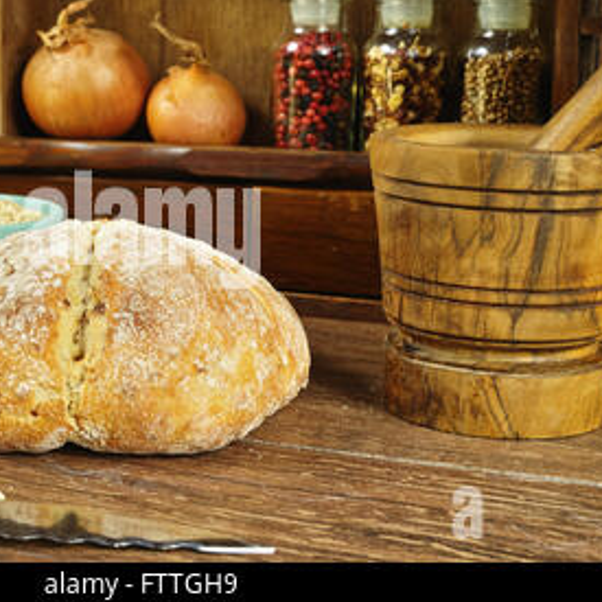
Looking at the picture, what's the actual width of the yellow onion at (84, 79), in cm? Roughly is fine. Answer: 9 centimeters
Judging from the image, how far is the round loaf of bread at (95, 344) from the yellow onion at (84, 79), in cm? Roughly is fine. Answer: 46 centimeters
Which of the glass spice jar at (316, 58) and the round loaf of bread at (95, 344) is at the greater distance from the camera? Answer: The glass spice jar
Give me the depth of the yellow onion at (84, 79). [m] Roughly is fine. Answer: 1.29 meters
